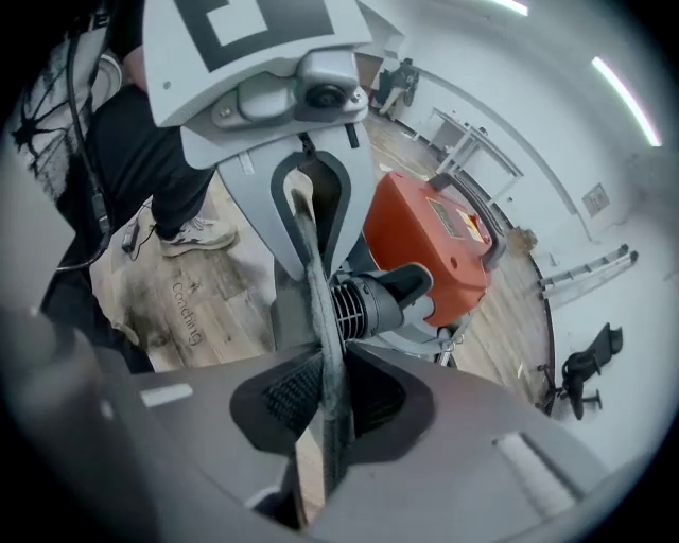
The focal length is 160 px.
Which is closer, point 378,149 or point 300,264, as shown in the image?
point 300,264

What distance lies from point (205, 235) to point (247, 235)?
0.502ft

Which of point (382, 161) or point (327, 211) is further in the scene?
point (382, 161)

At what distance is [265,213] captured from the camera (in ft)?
0.303

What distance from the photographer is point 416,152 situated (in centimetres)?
213.1

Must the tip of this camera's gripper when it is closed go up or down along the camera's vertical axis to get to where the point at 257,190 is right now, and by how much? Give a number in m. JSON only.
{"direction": "up", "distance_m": 0.099}

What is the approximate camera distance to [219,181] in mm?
627

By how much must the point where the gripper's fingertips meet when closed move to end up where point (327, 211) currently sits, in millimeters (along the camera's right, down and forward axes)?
(-1, -94, 11)

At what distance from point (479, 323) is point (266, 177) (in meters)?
1.195

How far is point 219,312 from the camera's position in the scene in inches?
16.02

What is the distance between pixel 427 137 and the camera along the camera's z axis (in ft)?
10.273

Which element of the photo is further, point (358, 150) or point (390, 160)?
point (390, 160)

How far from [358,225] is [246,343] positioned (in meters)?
0.467

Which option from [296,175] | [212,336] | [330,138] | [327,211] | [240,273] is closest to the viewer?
[330,138]

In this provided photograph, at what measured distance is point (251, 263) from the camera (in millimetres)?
512

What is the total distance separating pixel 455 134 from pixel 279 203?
15.868ft

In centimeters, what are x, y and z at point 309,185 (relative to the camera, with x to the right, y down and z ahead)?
(-15.6, -43.7, 80.5)

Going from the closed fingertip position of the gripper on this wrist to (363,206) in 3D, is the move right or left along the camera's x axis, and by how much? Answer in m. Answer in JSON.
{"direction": "right", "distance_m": 0.025}

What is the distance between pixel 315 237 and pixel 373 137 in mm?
2349

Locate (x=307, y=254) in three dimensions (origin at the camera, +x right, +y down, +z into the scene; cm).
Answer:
(-2.3, -0.9, 11.5)

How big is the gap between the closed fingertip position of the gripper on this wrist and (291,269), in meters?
0.057

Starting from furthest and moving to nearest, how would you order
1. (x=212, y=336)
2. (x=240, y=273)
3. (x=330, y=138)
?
(x=240, y=273) > (x=212, y=336) > (x=330, y=138)

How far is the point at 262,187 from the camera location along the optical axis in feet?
0.289

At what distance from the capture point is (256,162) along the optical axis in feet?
0.276

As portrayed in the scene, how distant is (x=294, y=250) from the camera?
0.357 ft

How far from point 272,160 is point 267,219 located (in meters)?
0.038

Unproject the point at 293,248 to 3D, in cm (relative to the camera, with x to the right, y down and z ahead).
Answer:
(-3.1, -1.2, 10.8)
